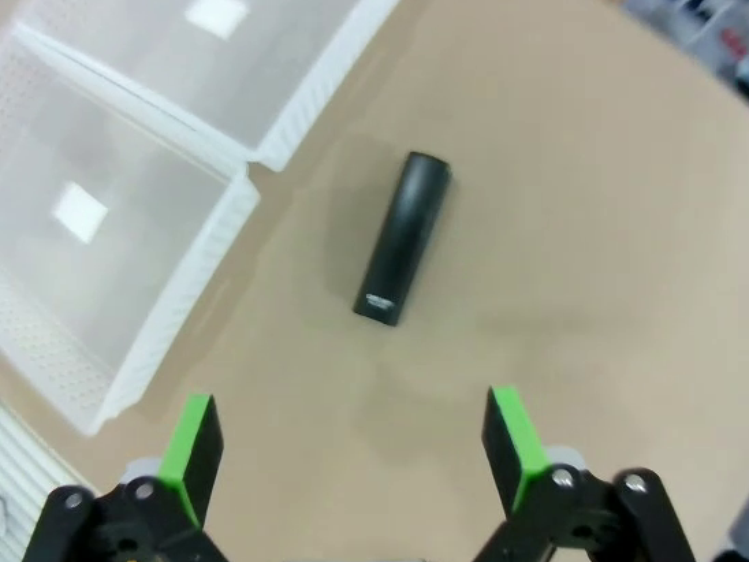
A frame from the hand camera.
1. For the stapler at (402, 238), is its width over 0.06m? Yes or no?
No.
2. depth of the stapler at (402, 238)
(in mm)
Approximately 305mm.
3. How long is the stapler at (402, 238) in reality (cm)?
Approximately 11.0cm.
